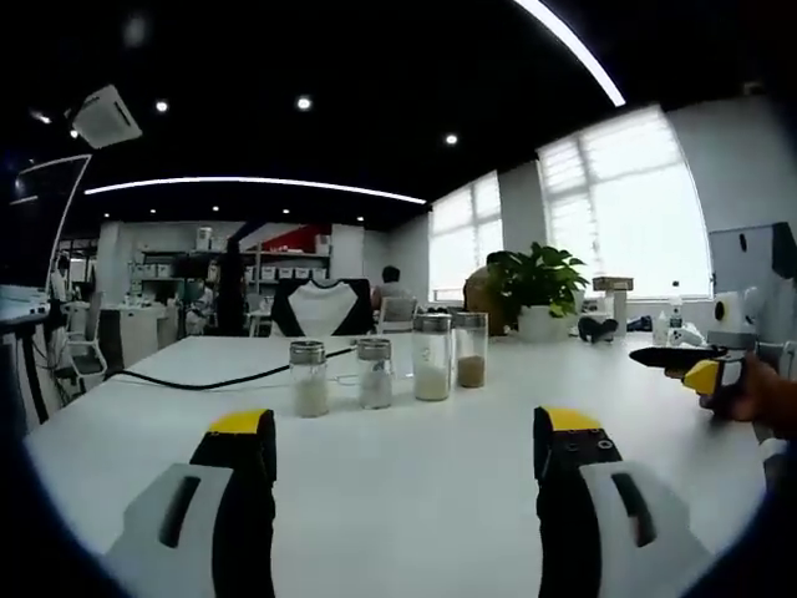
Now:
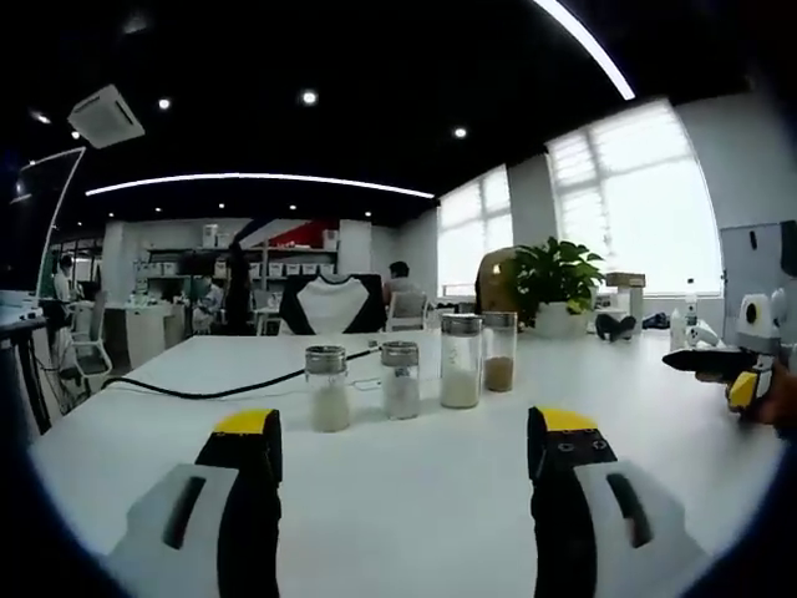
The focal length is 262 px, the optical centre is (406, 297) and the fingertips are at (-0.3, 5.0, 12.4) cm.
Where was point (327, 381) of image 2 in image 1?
[309, 373]
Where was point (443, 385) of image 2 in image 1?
[416, 380]
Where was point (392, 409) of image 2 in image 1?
[367, 399]
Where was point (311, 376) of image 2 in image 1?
[295, 368]
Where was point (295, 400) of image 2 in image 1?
[281, 392]
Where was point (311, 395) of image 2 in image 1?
[294, 386]
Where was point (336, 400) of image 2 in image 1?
[317, 391]
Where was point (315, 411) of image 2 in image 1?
[297, 400]
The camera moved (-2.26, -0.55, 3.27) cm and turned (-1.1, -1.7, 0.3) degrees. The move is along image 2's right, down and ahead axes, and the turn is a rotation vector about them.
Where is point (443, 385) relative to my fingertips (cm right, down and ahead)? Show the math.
Same point in image 1: (416, 380)
Lens distortion: too large to triangulate
Depth by eye: about 32.2 cm
Right of the camera: about 4.8 cm
Down from the camera: about 11.4 cm
Offset = (right, down, depth) - fingertips = (4.8, 11.4, 32.2) - (-0.3, 5.0, 12.4) = (5.1, 6.4, 19.8) cm
Between the fingers? no
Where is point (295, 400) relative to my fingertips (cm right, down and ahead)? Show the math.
Same point in image 1: (281, 392)
Lens distortion: significant, but it mostly cancels in the depth
Corrected for the turn = (281, 392) rotated by (1.1, 1.7, -0.3) degrees = (292, 386)
Shift in y = 386 - 400 = -14 px
Pixels from centre = 386 - 297 = 89 px
Depth = (focal length * move down - pixels from centre * move ahead) / shift = (262 * (-0.55) - 89 * 3.27) / (-14) = (-144.1 - 291.03) / (-14) = -435.13 / (-14) = 31.1 cm
Right of the camera: about -14.9 cm
Down from the camera: about 13.9 cm
Offset = (right, down, depth) - fingertips = (-14.9, 13.9, 31.1) - (-0.3, 5.0, 12.4) = (-14.6, 8.9, 18.7) cm
Between the fingers? no
